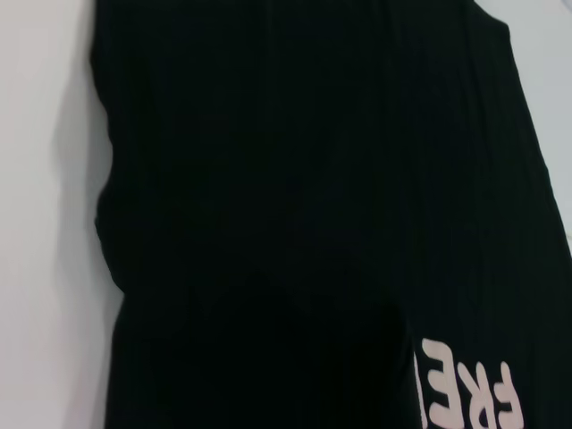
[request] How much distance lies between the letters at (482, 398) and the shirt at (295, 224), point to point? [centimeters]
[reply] ~18.5 centimeters
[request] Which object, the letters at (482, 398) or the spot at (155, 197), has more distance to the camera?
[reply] My answer is the letters at (482, 398).
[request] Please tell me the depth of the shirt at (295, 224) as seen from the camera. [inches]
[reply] I'd estimate 11.9 inches.
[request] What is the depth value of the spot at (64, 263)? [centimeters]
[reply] The spot at (64, 263) sits about 21.6 centimeters away.
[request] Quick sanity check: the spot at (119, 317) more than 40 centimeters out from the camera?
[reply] no
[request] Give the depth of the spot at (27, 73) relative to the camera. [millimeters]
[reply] Its depth is about 236 millimeters.
